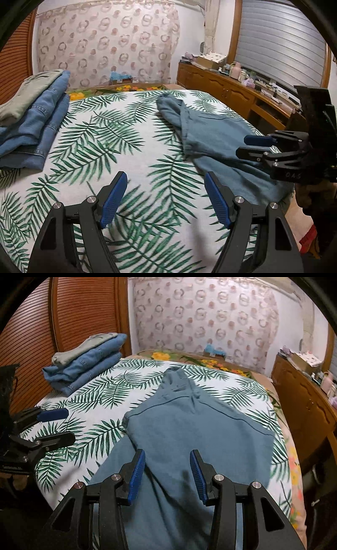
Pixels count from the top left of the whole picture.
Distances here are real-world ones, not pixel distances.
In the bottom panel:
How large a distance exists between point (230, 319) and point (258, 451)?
1992mm

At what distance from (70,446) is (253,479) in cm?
26.6

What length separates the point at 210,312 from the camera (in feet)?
4.248

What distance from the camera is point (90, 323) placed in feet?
2.219

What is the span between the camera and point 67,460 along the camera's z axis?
154 millimetres

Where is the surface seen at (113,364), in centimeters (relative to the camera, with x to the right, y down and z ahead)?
(-17.4, -19.2, 38.5)

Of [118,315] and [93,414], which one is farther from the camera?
[118,315]

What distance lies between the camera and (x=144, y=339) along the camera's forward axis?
193.4 cm

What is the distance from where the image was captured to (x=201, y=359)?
1.190 m

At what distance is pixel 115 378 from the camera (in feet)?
1.109

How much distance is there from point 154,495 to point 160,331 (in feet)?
7.352

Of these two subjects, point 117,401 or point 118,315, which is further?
point 118,315

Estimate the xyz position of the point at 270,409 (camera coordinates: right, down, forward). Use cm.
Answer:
(25.1, -3.0, 24.2)

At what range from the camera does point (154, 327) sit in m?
1.735

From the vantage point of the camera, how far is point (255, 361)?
148.6 cm

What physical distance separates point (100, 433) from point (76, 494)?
15.2 cm

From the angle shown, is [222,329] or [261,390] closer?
[261,390]
